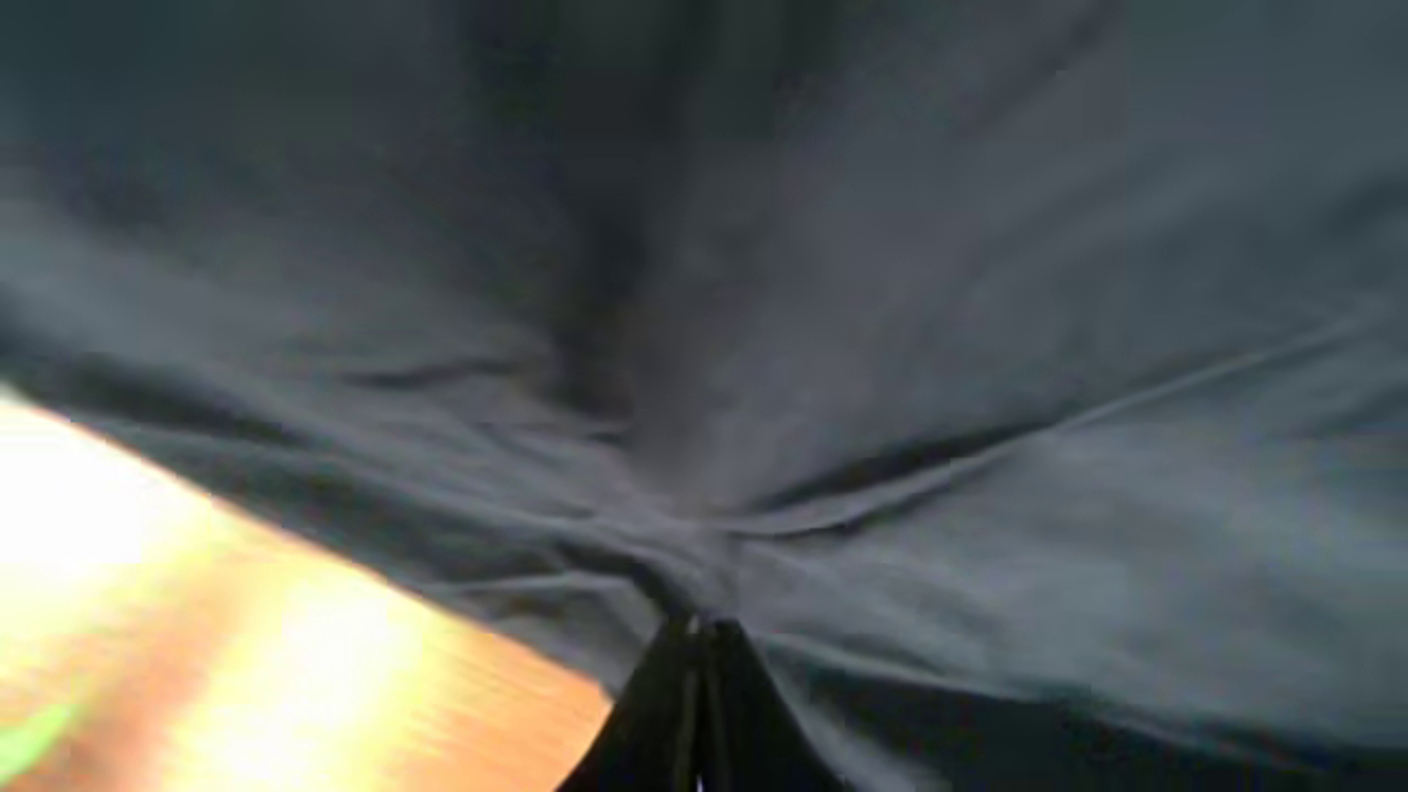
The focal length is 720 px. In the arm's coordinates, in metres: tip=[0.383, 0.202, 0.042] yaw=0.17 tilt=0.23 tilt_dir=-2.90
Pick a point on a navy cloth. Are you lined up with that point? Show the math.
Navy cloth: at (881, 331)
Going straight down, the gripper lands at: (761, 452)
Offset right in the picture: about 0.020 m
Offset up in the picture: about 0.027 m
Picture right, in the arm's axes = (cos(yaw), sin(yaw)) = (cos(0.17), sin(0.17)) = (0.986, 0.169)
Picture up, in the arm's axes = (-sin(yaw), cos(yaw)) = (-0.169, 0.986)
Move = offset right * picture right + offset up * picture up = 0.020 * (0.986, 0.169) + 0.027 * (-0.169, 0.986) = (0.015, 0.030) m
Goal = tip + move = (0.383, 0.202) + (0.015, 0.030) = (0.398, 0.232) m
Length of the move = sqrt(0.015^2 + 0.030^2) = 0.034 m
Lined up (within 0.02 m)? 0.034 >= 0.02, so no
